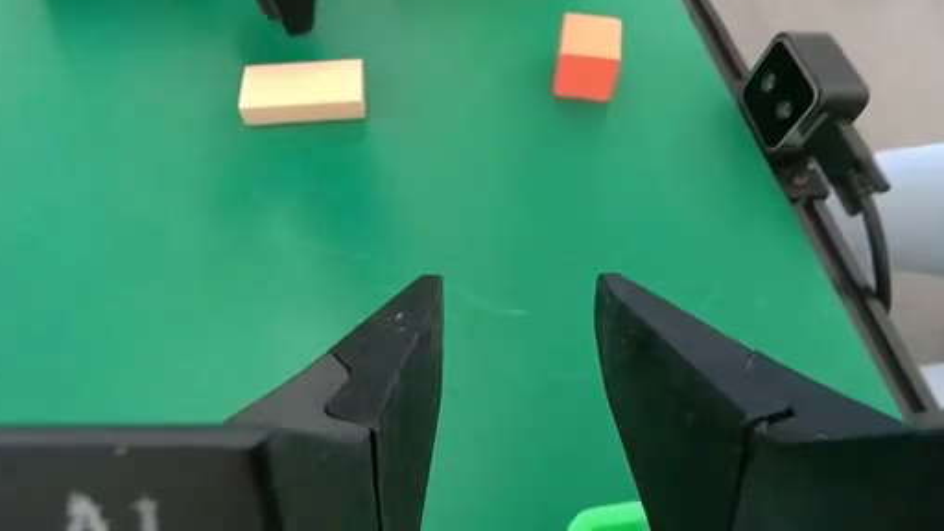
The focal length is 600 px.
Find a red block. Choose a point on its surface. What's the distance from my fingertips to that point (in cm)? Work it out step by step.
Where the fingertips would meet: pixel (519, 309), depth ≈ 11.0 cm
Red block: pixel (589, 72), depth ≈ 29.5 cm
Forward = object depth - fingertip depth = 29.5 - 11.0 = 18.5 cm
Right of the fingertips ≈ 5.1 cm
Down from the fingertips ≈ -8.4 cm
Distance = √(forward² + right² + down²) = √(18.5² + 5.1² + (-8.4)²) = 20.9 cm
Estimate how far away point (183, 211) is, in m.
0.27
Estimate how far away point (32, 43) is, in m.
0.33
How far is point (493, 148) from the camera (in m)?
0.29
